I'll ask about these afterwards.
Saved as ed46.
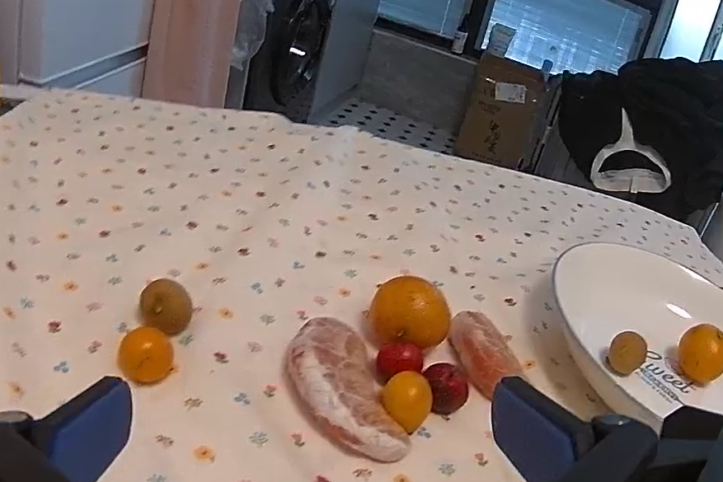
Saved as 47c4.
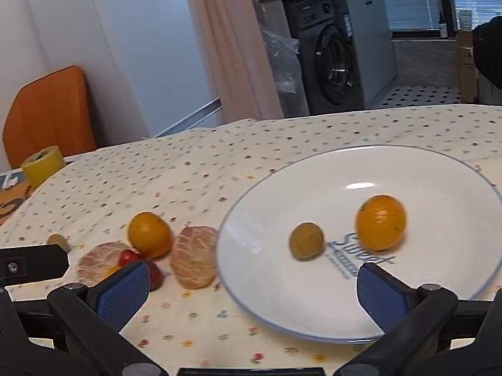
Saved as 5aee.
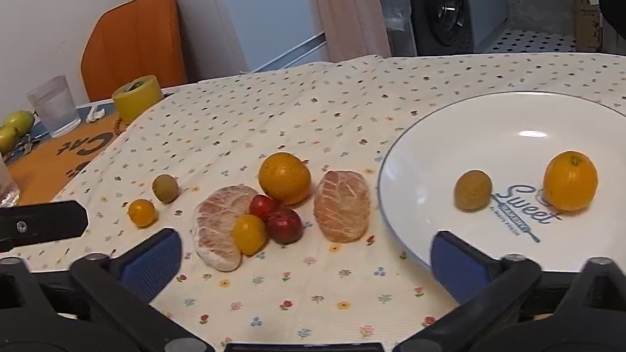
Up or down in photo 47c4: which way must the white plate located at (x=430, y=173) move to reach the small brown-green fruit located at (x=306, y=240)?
Down.

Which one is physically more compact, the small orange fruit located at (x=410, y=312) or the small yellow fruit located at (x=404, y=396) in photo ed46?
The small yellow fruit.

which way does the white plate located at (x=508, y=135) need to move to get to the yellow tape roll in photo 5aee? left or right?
Left.

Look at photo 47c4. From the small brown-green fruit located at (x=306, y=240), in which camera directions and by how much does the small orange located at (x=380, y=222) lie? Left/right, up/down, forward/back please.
Right: 4.9 cm, up: 1.4 cm and back: 2.1 cm.

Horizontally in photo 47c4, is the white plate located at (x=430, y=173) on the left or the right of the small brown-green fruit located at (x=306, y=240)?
Right.

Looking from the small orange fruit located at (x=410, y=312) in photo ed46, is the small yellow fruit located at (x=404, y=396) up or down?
Down.

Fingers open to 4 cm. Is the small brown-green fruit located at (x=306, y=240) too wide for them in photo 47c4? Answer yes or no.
No.

